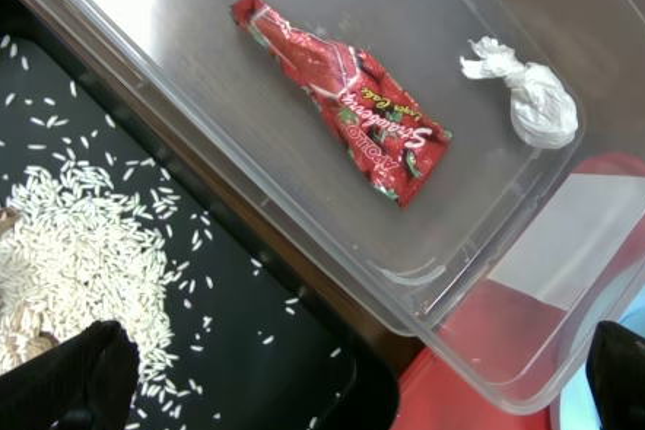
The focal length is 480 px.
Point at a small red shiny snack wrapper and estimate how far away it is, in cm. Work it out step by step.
Location: (396, 140)
Edge pixels: (318, 107), (370, 54)
Apparent span = sqrt((370 - 318)^2 + (107 - 54)^2) = 74 px
Actual span: about 4.1 cm
Distance from the camera = focal length * actual span / apparent span = 480 * 4.1 / 74 = 26.6 cm
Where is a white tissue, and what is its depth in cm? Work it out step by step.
Location: (545, 121)
Edge pixels: (479, 41), (569, 142)
Apparent span = sqrt((569 - 479)^2 + (142 - 41)^2) = 135 px
Actual span: about 7.9 cm
Distance from the camera = focal length * actual span / apparent span = 480 * 7.9 / 135 = 28.1 cm
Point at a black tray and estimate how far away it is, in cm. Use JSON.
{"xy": [279, 384], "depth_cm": 24.8}
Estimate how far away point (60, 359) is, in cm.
7.5
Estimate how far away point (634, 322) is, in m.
0.31
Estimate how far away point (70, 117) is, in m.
0.22
